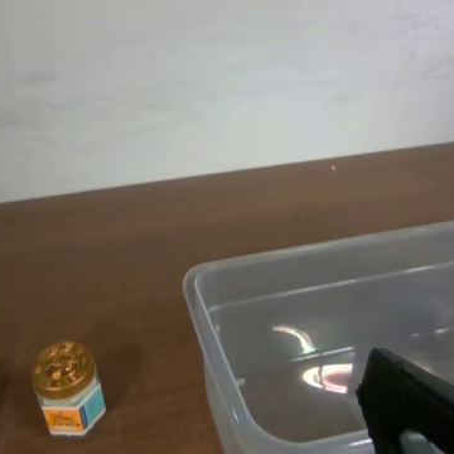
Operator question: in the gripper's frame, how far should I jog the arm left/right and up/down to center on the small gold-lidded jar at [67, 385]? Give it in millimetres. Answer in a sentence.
The alignment correction needed for the small gold-lidded jar at [67, 385] in the gripper's frame is 60mm left and 121mm down.
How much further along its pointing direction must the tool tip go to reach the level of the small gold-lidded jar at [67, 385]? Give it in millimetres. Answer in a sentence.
The approach depth from the fingertips to the small gold-lidded jar at [67, 385] is about 109mm.
